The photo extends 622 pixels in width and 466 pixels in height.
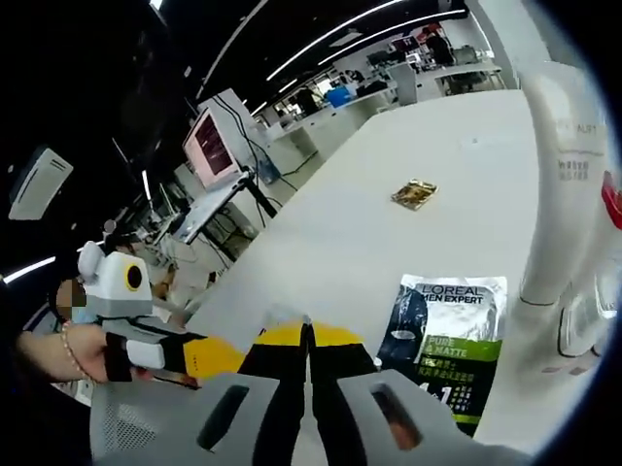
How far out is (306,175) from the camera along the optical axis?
3.15 meters

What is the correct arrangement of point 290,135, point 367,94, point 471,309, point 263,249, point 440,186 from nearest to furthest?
point 471,309
point 440,186
point 263,249
point 367,94
point 290,135

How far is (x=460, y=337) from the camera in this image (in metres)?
0.12

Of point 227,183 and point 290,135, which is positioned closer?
point 227,183

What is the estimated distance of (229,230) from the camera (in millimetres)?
2509

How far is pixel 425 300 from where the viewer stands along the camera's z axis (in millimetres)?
171

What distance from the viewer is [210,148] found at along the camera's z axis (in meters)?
0.56

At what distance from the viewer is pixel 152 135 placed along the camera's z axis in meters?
0.51

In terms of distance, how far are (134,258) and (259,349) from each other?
0.17 meters

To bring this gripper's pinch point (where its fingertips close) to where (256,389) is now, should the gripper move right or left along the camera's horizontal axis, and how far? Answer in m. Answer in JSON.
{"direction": "left", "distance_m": 0.028}

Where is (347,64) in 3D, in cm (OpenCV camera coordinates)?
(97.9, -422.3, 376.5)

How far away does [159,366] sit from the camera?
3.87 inches

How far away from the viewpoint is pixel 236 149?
374.4 cm

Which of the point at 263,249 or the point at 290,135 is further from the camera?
the point at 290,135

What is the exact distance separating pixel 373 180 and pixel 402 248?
0.712 ft

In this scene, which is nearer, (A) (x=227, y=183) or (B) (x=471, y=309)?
(B) (x=471, y=309)

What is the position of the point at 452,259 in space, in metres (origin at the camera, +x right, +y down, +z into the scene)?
(0.159, 0.029, 0.185)

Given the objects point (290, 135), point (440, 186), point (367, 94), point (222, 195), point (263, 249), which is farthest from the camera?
point (290, 135)

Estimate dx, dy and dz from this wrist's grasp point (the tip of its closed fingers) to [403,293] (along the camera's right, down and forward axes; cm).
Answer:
(8.9, 0.8, 6.5)

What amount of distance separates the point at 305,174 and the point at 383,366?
3238mm

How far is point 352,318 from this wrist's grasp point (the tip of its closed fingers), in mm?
97

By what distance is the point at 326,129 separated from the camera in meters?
2.52

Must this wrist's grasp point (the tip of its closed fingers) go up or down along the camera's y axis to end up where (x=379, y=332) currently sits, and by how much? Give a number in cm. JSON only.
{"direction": "down", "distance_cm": 4.3}

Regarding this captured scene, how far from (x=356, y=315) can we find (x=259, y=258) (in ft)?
0.90

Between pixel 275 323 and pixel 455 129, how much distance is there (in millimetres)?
591

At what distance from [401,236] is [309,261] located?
14.9 cm

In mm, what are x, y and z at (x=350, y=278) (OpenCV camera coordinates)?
(54, 57, 256)
